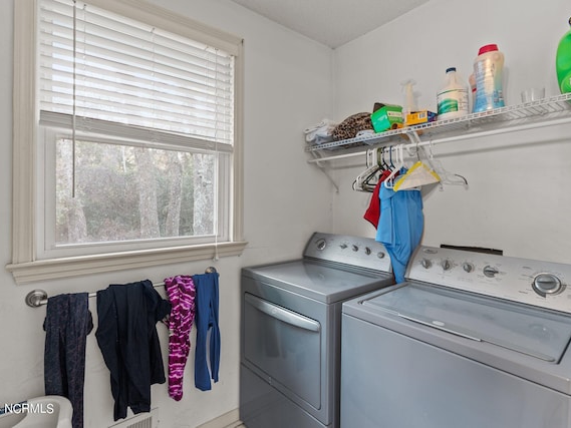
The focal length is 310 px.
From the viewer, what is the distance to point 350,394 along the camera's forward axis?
4.08 feet

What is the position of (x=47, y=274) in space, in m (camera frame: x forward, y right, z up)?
(1.27, -0.98, -0.25)

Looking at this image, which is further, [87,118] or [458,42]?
[458,42]

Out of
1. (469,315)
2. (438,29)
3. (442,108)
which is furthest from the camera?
(438,29)

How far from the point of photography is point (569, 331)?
1.02 m

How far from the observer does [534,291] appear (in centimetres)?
123

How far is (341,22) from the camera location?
2.00 meters

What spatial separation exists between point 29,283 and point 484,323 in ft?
5.73

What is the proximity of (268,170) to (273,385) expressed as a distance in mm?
1227

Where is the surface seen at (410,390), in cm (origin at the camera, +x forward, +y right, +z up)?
(105, 43, -60)

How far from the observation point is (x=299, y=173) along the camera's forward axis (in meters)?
2.14

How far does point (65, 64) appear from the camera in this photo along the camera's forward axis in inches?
51.9

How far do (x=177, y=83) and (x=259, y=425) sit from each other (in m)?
1.91

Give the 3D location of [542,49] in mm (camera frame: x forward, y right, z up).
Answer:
(1388, 1153, 739)

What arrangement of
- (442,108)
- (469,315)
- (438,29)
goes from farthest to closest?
1. (438,29)
2. (442,108)
3. (469,315)

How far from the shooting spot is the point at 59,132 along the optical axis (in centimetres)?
134

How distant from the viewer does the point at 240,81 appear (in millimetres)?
1820

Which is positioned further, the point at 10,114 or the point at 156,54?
the point at 156,54

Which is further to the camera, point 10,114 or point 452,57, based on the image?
point 452,57

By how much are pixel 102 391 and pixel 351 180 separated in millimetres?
1862

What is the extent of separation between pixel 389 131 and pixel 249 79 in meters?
0.89

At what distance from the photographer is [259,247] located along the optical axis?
6.40 ft

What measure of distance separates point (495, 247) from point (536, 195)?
0.30m
